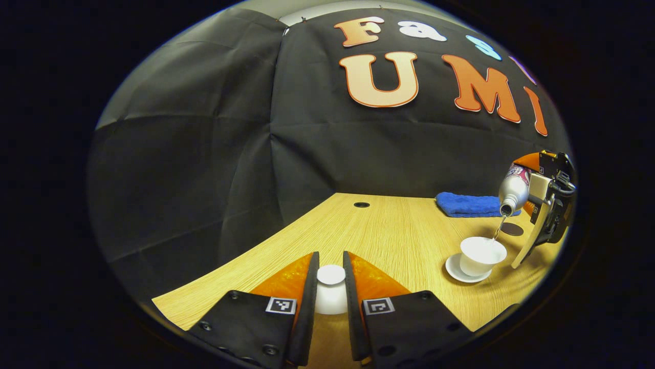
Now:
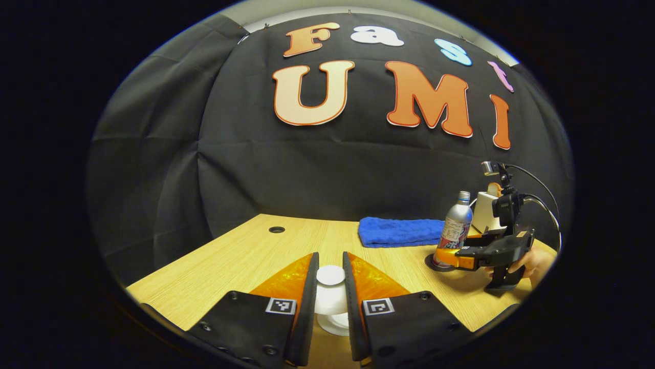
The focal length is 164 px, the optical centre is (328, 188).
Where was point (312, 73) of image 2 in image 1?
[379, 61]
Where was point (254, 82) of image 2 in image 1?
[319, 69]
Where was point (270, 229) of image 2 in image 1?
[355, 205]
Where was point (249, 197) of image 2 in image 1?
[327, 175]
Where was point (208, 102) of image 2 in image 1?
[274, 86]
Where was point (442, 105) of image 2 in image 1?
[494, 94]
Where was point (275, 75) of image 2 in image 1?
[342, 62]
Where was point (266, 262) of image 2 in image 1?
[369, 232]
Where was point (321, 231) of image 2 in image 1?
[403, 205]
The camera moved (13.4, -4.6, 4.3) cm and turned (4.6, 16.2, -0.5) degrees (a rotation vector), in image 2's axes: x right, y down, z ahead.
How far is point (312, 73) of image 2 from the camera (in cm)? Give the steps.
Match in image 1: (379, 61)
Lens distortion: too large to triangulate
Depth ≈ 47.6 cm
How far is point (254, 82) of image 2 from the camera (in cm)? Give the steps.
Match in image 1: (319, 69)
Lens distortion: too large to triangulate
Depth ≈ 48.5 cm
